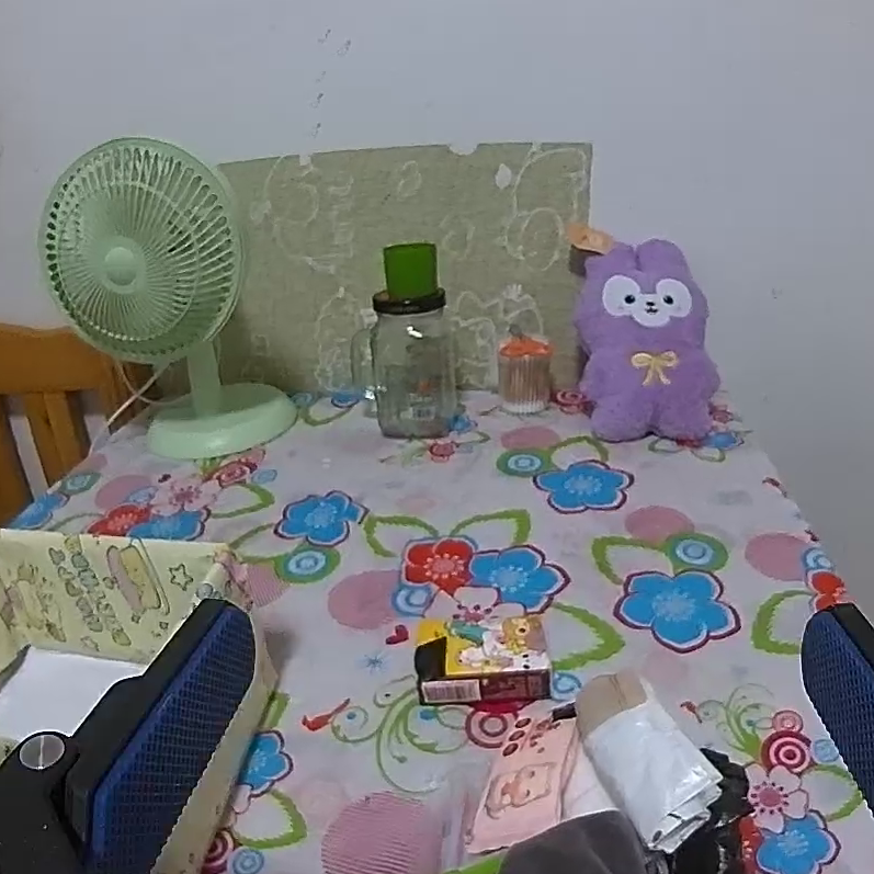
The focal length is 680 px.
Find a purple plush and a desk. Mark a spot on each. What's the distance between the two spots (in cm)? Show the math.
Purple plush: at (647, 347), depth: about 64.3 cm
Desk: at (642, 531), depth: about 50.2 cm
Gap across the image: about 15.6 cm
Depth gap = 64.3 - 50.2 = 14.1 cm
Distance = sqrt(gap across the image^2 + depth gap^2) = sqrt(15.6^2 + 14.1^2) = 21.0 cm
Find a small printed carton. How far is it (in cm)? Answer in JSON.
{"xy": [487, 658], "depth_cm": 34.6}
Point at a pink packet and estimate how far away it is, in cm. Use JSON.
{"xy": [520, 783], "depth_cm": 25.9}
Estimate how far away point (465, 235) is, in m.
0.73
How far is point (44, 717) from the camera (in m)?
0.29
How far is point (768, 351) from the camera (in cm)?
77.4
